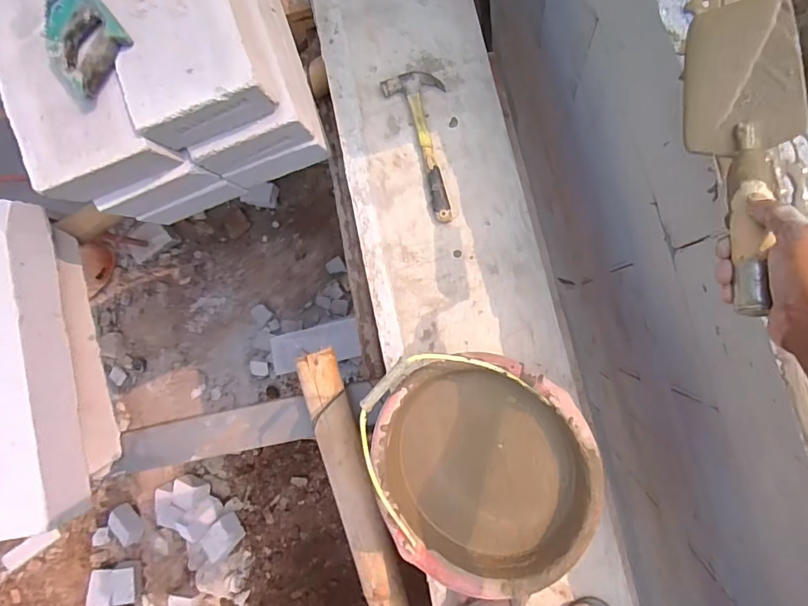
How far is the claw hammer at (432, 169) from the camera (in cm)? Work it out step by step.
Opposite edges: (390, 78), (450, 222)
Physical size parallel to the image plane ≈ 27.7 cm
Apparent size = √((450 - 390)² + (222 - 78)²) = 156 px
Focal length ≈ 480 px
Depth = focal length · physical size / apparent size = 480 · 27.7 / 156 = 85.2 cm
